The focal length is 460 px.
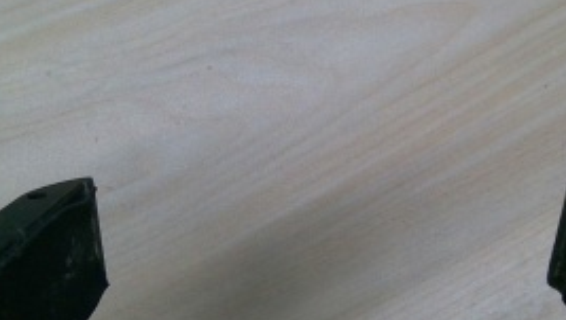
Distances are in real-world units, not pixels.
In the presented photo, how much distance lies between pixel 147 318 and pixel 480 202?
0.380 ft

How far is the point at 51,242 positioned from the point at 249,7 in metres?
0.12

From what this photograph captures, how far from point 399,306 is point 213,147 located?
0.262 ft

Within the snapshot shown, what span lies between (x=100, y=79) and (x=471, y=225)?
133mm

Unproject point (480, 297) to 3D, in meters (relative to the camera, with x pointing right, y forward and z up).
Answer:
(0.066, 0.148, -0.046)

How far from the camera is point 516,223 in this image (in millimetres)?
155

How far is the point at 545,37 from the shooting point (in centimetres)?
17.3

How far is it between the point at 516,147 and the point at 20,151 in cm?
16.6

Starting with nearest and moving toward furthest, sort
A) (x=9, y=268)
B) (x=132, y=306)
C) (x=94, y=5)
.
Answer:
(x=9, y=268), (x=132, y=306), (x=94, y=5)

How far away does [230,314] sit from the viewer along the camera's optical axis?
0.14m

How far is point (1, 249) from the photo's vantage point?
6.6 centimetres

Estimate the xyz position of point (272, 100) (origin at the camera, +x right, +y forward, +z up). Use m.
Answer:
(-0.003, 0.158, 0.020)

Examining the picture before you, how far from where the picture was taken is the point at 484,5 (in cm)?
17.4

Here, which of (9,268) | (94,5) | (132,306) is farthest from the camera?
(94,5)

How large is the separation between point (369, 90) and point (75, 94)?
0.322ft

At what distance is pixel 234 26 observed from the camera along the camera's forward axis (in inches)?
6.42

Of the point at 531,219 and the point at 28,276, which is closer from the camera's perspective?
the point at 28,276

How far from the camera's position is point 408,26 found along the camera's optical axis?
0.17 metres

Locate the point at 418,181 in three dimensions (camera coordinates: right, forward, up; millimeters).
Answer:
(46, 155, -7)

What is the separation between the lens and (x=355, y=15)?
0.17 m

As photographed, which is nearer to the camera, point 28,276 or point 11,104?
point 28,276

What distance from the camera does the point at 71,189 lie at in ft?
0.27

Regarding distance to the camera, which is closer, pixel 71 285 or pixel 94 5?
pixel 71 285
